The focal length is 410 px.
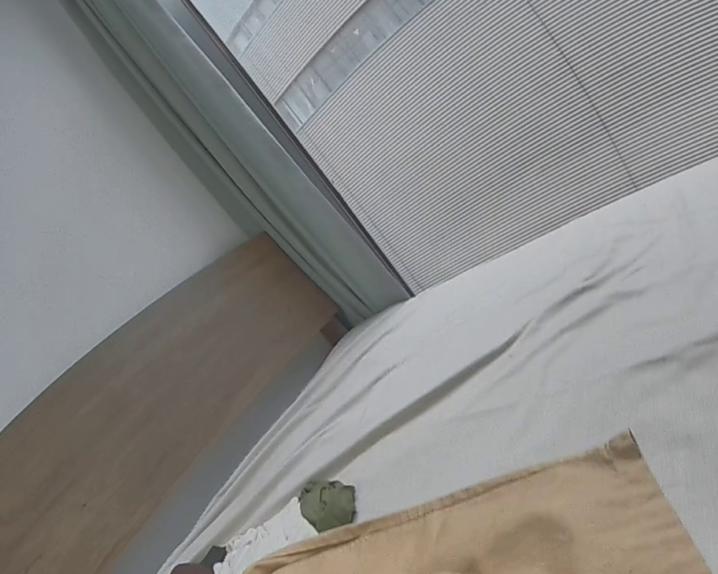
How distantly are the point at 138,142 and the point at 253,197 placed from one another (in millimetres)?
481

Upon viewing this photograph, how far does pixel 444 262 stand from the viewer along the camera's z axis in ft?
4.345

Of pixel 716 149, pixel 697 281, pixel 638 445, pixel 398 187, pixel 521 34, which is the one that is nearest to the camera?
pixel 638 445

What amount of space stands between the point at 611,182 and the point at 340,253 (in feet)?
2.734

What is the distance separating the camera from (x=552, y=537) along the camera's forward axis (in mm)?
222

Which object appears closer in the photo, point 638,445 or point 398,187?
point 638,445

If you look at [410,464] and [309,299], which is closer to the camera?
[410,464]

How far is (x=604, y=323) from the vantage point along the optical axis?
0.439 m

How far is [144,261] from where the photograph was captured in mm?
1246

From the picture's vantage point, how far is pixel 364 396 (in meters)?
0.797

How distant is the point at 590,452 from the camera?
283mm

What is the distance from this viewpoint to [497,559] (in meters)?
0.239

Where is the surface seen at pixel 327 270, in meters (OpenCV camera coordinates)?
(-0.105, -0.058, 1.416)

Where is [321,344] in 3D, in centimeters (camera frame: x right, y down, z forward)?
(-13.6, 20.1, 146.8)

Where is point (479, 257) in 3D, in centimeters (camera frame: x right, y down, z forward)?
(36.9, -10.0, 125.1)

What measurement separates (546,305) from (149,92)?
4.873 feet

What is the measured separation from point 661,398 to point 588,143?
2.895 feet

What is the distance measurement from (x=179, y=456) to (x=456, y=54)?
1248 mm

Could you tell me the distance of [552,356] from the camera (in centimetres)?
45.6

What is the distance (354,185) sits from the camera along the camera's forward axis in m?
1.381

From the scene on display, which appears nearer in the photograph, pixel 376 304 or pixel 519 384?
pixel 519 384

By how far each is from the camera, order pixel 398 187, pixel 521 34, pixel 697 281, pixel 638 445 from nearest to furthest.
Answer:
pixel 638 445 < pixel 697 281 < pixel 521 34 < pixel 398 187

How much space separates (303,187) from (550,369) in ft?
3.437
